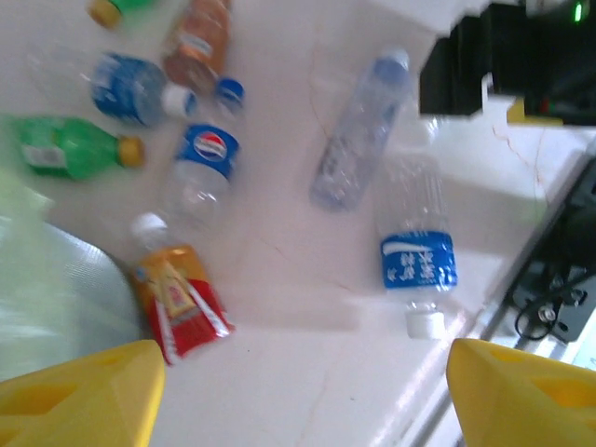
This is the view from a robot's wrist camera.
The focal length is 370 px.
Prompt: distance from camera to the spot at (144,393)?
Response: roughly 0.085 m

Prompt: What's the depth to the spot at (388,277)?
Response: roughly 0.318 m

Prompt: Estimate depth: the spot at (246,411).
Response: roughly 0.328 m

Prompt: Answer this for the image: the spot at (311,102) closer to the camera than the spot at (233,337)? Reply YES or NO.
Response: NO

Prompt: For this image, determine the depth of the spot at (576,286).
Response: roughly 0.347 m

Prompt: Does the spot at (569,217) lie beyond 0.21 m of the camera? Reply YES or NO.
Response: YES

